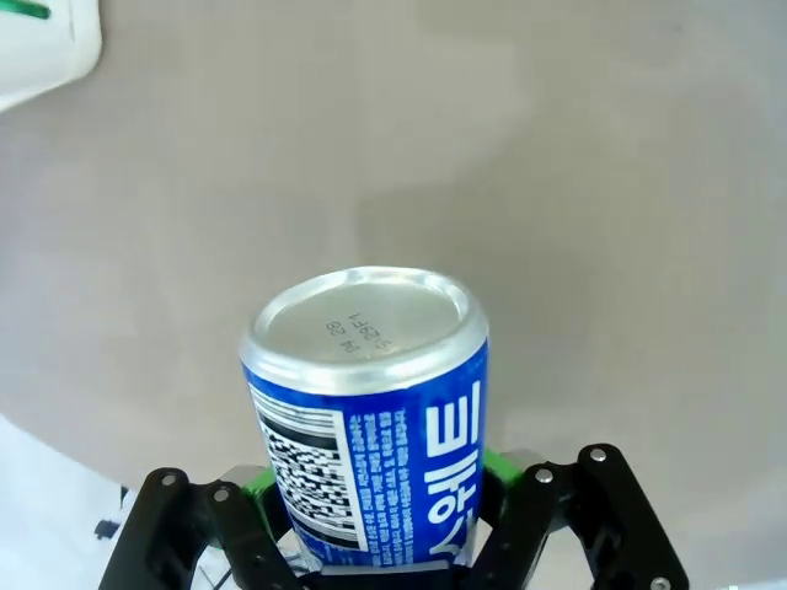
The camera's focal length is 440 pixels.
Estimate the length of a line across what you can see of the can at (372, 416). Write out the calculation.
Actual span ≈ 4.7 cm
Edges: (257, 416), (483, 416)
Span in pixels = 483 - 257 = 226 px
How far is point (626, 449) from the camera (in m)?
0.18
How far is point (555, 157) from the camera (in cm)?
12.9
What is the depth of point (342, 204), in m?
0.16
